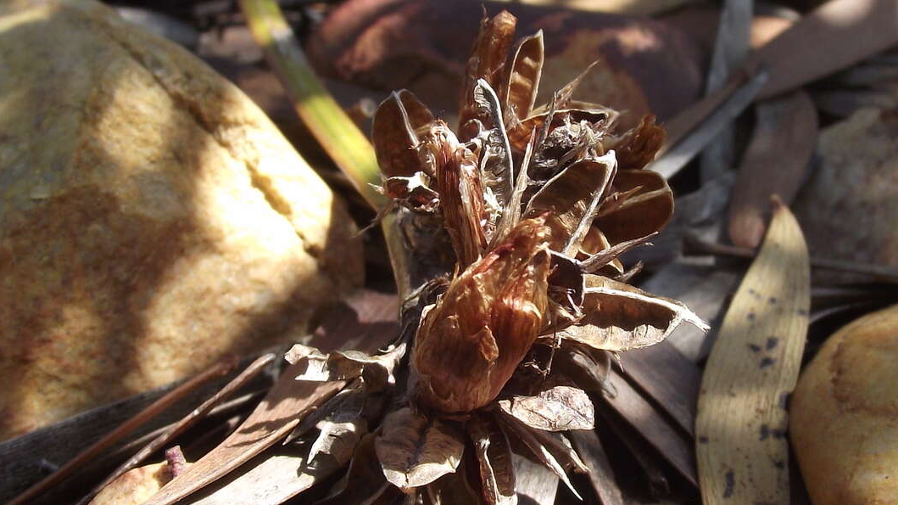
<question>How long is it, the brown seed capsule @ (482, 324)? Answer in a sentence.</question>
<answer>The estimate for the length of the brown seed capsule @ (482, 324) is 2.3 centimetres.</answer>
<question>What's the 3D distance the brown seed capsule @ (482, 324) to the dried seed pod @ (503, 289)? Answer in a sentence.</question>
<answer>The dried seed pod @ (503, 289) lies at a distance from the brown seed capsule @ (482, 324) of about 0.4 centimetres.</answer>
